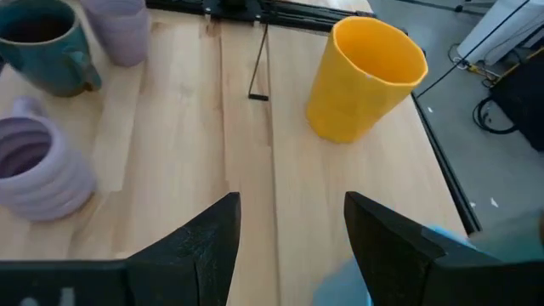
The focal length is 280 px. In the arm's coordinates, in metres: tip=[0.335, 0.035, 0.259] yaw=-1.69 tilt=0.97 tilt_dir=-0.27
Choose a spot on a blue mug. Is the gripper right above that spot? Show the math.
Blue mug: pixel (44, 46)
Where the gripper would land: (231, 293)
Offset right in the picture ~ -0.254 m
Offset up in the picture ~ 0.245 m
Picture right, in the arm's axes = (cos(yaw), sin(yaw)) = (cos(-1.69), sin(-1.69)) = (-0.119, -0.993)
Picture up, in the arm's axes = (-sin(yaw), cos(yaw)) = (0.993, -0.119)
Move = offset right * picture right + offset up * picture up = -0.254 * (-0.119, -0.993) + 0.245 * (0.993, -0.119) = (0.274, 0.223) m
New position = tip + move = (0.335, 0.035) + (0.274, 0.223) = (0.609, 0.258) m
Length of the move = sqrt(0.274**2 + 0.223**2) = 0.353 m
Lined up (within 0.02 m)? 0.353 >= 0.02, so no
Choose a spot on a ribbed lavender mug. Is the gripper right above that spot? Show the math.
Ribbed lavender mug: pixel (117, 17)
Where the gripper would land: (231, 293)
Offset right in the picture ~ -0.199 m
Offset up in the picture ~ 0.336 m
Picture right, in the arm's axes = (cos(yaw), sin(yaw)) = (cos(-1.69), sin(-1.69)) = (-0.119, -0.993)
Picture up, in the arm's axes = (-sin(yaw), cos(yaw)) = (0.993, -0.119)
Move = offset right * picture right + offset up * picture up = -0.199 * (-0.119, -0.993) + 0.336 * (0.993, -0.119) = (0.357, 0.158) m
New position = tip + move = (0.335, 0.035) + (0.357, 0.158) = (0.692, 0.193) m
Length of the move = sqrt(0.357**2 + 0.158**2) = 0.390 m
Lined up (within 0.02 m)? 0.390 >= 0.02, so no
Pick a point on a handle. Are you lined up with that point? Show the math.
Handle: pixel (87, 72)
Where the gripper would land: (231, 293)
Offset right in the picture ~ -0.212 m
Offset up in the picture ~ 0.238 m
Picture right, in the arm's axes = (cos(yaw), sin(yaw)) = (cos(-1.69), sin(-1.69)) = (-0.119, -0.993)
Picture up, in the arm's axes = (-sin(yaw), cos(yaw)) = (0.993, -0.119)
Move = offset right * picture right + offset up * picture up = -0.212 * (-0.119, -0.993) + 0.238 * (0.993, -0.119) = (0.262, 0.182) m
New position = tip + move = (0.335, 0.035) + (0.262, 0.182) = (0.597, 0.217) m
Length of the move = sqrt(0.262**2 + 0.182**2) = 0.319 m
Lined up (within 0.02 m)? 0.319 >= 0.02, so no
